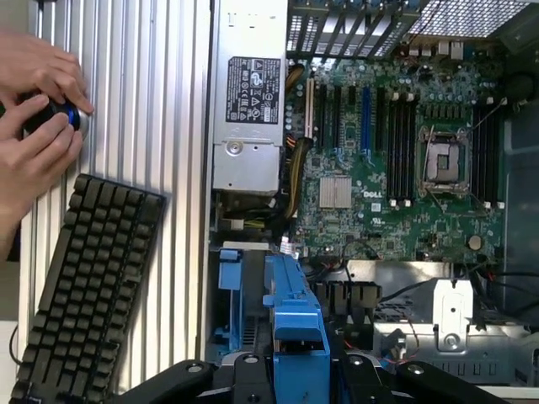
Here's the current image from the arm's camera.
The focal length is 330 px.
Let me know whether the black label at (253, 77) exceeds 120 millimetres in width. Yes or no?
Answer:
no
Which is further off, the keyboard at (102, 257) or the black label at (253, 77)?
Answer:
the keyboard
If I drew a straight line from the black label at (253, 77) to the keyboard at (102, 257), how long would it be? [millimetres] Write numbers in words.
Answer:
three hundred eleven millimetres
